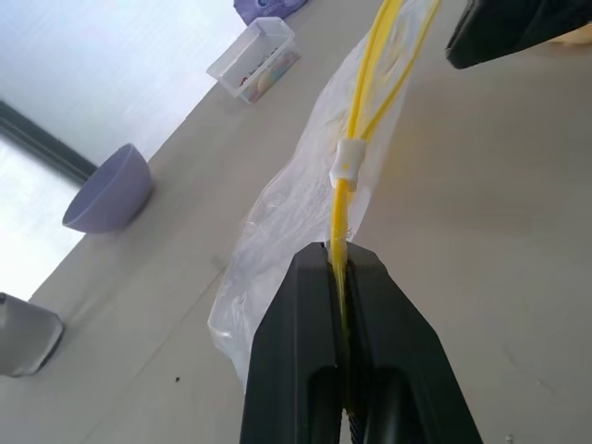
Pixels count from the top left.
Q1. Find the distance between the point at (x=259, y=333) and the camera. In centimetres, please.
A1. Roughly 6.6 cm

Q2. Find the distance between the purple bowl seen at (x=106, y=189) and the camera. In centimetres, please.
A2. Roughly 43.5 cm

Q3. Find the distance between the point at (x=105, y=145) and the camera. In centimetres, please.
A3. Roughly 79.6 cm

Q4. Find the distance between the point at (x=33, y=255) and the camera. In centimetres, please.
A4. Roughly 80.1 cm

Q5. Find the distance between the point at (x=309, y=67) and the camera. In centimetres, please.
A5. Roughly 43.2 cm

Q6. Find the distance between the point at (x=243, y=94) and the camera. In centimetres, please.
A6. Roughly 44.7 cm

